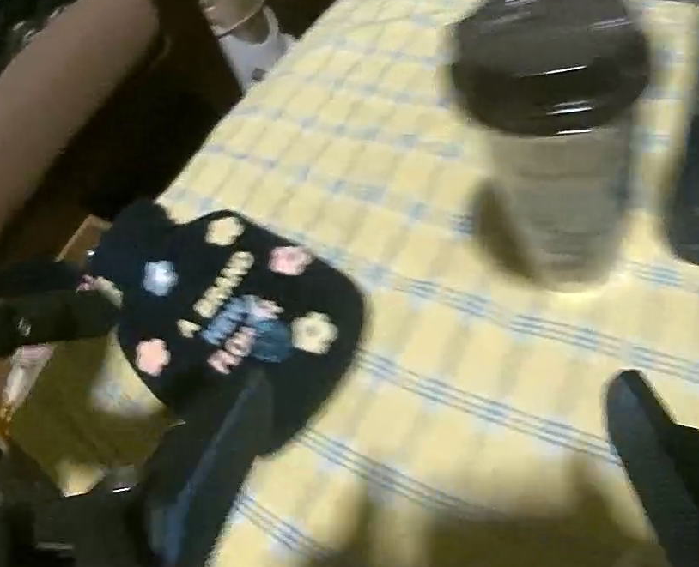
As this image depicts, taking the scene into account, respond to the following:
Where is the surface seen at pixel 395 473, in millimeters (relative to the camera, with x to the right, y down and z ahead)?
(18, 85, 226)

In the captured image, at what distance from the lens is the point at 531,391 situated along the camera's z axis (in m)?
0.225

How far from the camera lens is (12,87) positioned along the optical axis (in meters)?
0.631

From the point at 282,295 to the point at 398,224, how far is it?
0.256 feet

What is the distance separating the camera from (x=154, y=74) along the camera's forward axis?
2.642ft

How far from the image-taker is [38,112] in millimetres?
650

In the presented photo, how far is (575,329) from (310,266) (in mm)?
142

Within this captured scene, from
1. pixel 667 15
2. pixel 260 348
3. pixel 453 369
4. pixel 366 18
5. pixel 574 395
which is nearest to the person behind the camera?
pixel 574 395

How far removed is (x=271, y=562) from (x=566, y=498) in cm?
13.4

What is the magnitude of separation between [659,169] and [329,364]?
8.42 inches

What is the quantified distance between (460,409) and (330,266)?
0.340 feet

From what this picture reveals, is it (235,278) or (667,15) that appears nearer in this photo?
(235,278)

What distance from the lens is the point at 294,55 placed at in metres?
0.434

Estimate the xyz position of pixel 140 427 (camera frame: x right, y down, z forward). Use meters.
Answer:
(-0.121, 0.083, 0.279)

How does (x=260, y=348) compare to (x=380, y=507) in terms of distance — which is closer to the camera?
(x=380, y=507)

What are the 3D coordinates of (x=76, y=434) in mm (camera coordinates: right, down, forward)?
(-172, 96, 290)

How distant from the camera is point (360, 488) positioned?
0.227 meters

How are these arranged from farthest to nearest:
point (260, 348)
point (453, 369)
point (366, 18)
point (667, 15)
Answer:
point (366, 18) → point (667, 15) → point (260, 348) → point (453, 369)

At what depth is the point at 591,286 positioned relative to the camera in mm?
238

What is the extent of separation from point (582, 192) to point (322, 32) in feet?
1.145

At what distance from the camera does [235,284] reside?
0.293 metres

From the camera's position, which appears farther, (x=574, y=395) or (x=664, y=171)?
(x=664, y=171)

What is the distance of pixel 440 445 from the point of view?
0.742 ft
